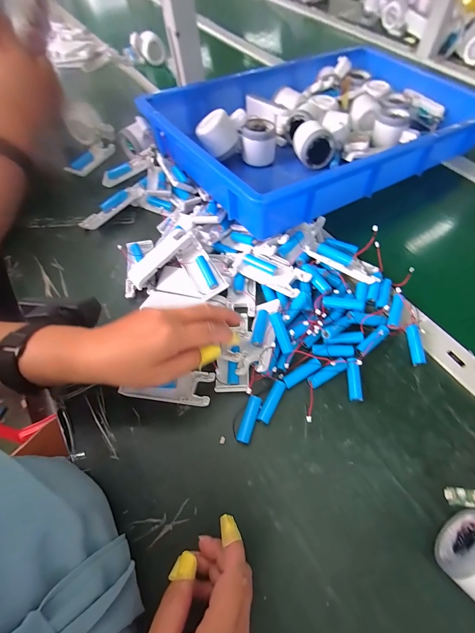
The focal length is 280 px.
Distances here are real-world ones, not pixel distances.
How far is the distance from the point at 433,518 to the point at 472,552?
50mm

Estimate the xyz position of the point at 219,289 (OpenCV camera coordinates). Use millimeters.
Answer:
(-20, -33, 383)

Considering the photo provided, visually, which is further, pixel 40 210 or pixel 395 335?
pixel 40 210

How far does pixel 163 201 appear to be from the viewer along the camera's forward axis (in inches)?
19.87

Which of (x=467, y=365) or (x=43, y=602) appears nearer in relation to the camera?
(x=43, y=602)

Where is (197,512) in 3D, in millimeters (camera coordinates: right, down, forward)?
(-38, 195, 269)

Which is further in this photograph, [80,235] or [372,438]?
[80,235]

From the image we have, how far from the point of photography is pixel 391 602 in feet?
0.709

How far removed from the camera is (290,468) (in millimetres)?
281

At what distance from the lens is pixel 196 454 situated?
0.987ft

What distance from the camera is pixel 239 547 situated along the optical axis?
210 mm

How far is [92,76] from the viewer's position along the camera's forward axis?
0.867m

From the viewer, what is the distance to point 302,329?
1.126 feet

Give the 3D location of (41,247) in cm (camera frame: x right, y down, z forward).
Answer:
(-30.5, -10.5, 48.5)

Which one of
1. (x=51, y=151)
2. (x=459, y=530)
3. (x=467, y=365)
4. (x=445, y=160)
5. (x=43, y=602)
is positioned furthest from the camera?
(x=51, y=151)

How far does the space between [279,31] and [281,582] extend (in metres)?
2.093

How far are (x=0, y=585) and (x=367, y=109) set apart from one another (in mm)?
750

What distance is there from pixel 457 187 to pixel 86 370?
2.156 feet

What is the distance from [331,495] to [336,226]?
0.513 metres

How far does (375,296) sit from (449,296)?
0.309 meters

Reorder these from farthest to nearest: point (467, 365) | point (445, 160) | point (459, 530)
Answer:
point (445, 160)
point (467, 365)
point (459, 530)

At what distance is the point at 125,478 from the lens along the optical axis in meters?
0.294

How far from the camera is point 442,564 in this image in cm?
20.9
